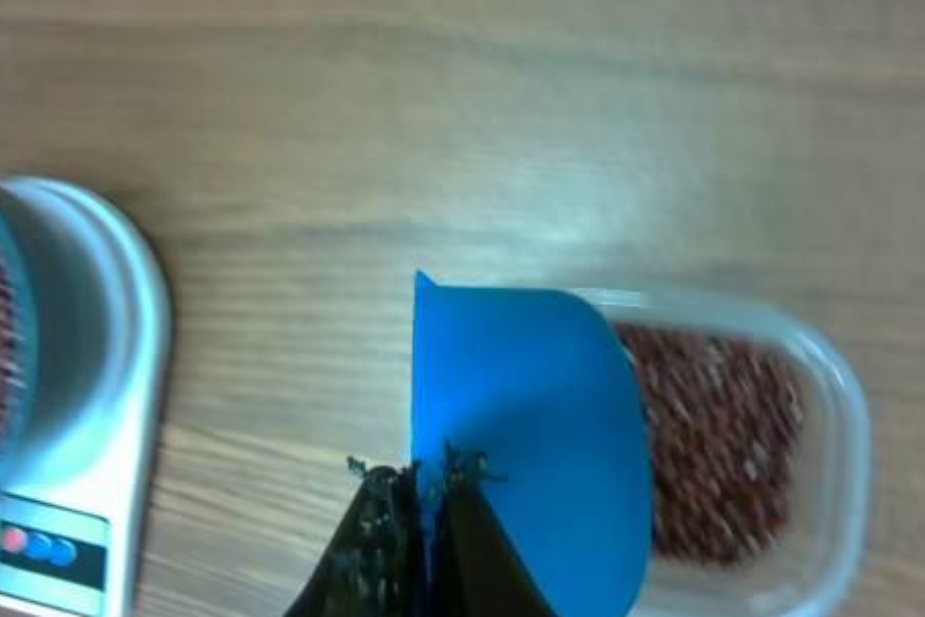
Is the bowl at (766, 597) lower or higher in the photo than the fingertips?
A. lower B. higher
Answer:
A. lower
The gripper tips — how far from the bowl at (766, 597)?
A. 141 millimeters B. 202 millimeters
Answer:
B. 202 millimeters
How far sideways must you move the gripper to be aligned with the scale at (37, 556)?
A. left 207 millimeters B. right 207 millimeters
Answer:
A. left 207 millimeters
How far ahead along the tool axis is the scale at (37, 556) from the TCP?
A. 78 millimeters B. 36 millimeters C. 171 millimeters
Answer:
C. 171 millimeters
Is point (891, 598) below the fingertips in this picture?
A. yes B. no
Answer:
A. yes
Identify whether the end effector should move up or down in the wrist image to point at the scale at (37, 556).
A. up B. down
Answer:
B. down
